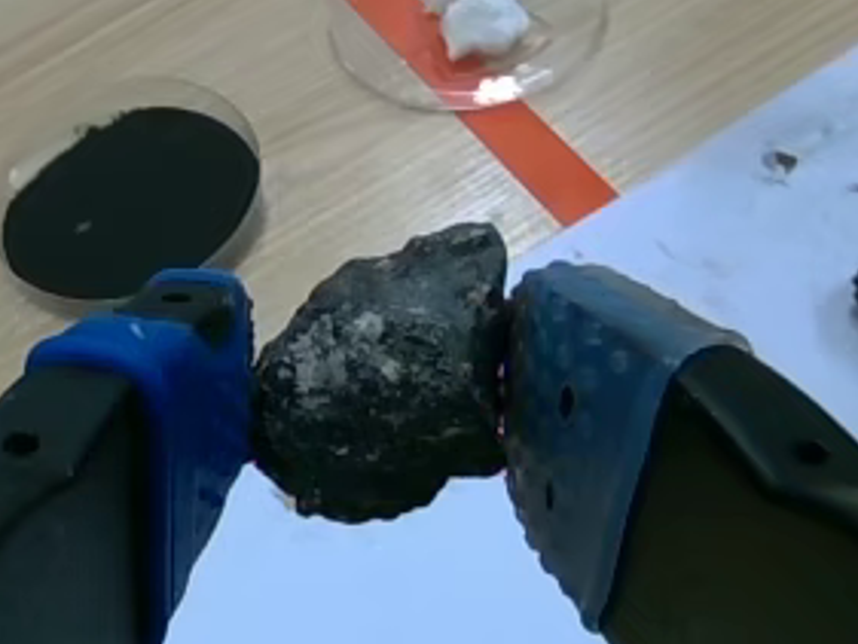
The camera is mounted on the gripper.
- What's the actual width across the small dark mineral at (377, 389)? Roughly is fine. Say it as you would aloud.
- three centimetres
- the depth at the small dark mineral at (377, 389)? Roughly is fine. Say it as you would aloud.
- thirteen centimetres
